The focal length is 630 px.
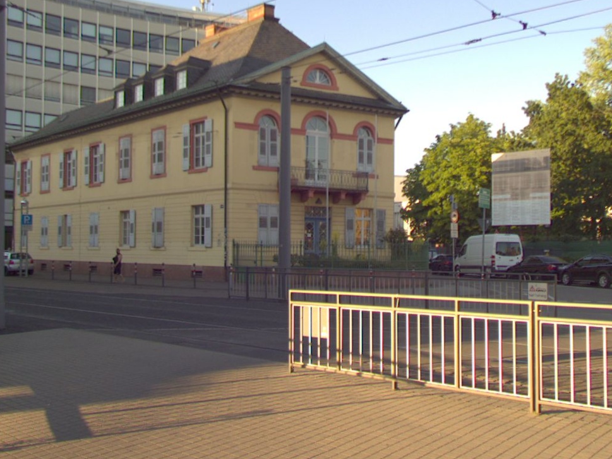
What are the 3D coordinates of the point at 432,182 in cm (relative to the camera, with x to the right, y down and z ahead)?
(1515, -546, 7618)

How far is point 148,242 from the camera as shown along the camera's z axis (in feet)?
112

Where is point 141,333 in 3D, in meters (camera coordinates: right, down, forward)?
(-2.93, 1.79, 11.10)

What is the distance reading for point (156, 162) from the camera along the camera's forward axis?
33534mm

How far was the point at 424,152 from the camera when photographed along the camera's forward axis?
7683cm

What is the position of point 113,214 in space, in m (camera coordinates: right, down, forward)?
(-11.31, -0.85, 36.76)

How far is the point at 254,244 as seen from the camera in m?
29.7

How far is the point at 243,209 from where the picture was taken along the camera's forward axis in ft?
96.7

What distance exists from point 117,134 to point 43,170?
10.1 meters

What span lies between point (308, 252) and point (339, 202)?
2.92 m

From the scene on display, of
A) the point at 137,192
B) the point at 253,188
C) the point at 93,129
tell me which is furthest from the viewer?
the point at 93,129

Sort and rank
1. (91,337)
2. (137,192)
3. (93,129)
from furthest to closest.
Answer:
(93,129) > (137,192) > (91,337)

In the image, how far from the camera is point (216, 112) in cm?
3026

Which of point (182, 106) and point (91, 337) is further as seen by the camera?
point (182, 106)

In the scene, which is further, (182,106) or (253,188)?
(182,106)

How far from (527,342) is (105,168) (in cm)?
3189

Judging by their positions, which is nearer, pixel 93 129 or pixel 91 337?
pixel 91 337

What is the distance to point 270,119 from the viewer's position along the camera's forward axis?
103 ft

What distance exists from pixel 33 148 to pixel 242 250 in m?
23.4

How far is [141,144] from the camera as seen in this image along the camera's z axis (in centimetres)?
3487

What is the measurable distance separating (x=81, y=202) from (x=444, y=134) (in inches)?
1915

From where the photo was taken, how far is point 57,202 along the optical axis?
4195 centimetres

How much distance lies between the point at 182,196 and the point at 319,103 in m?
8.26
